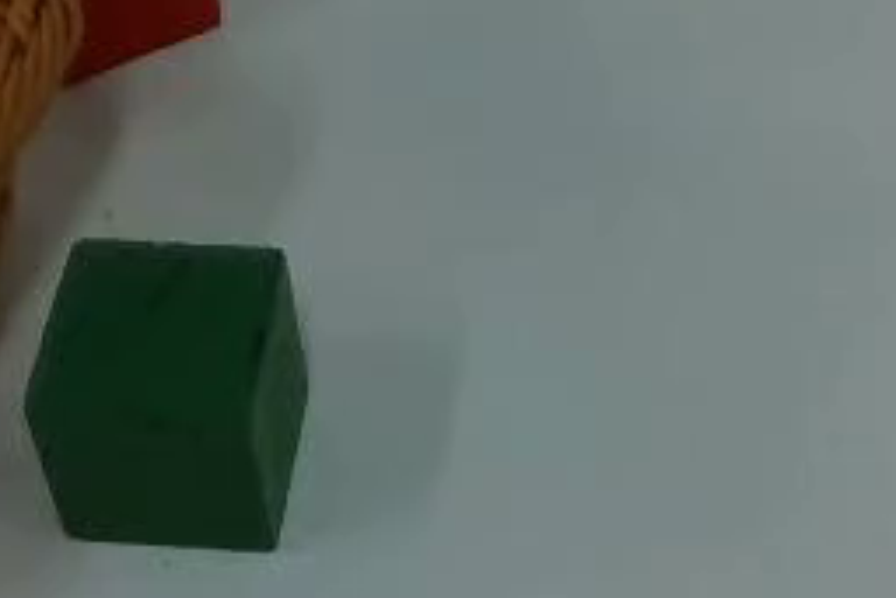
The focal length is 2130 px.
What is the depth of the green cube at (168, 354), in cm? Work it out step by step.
Physical size ≈ 6.6 cm
Opposite edges: (156, 544), (175, 247)
Size in pixels = √((175 - 156)² + (544 - 247)²) = 298 px
Depth = focal length × physical size / size in pixels = 2130 × 6.6 / 298 = 47.2 cm
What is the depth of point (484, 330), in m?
0.52
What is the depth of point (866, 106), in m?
0.56
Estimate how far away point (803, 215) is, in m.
0.53
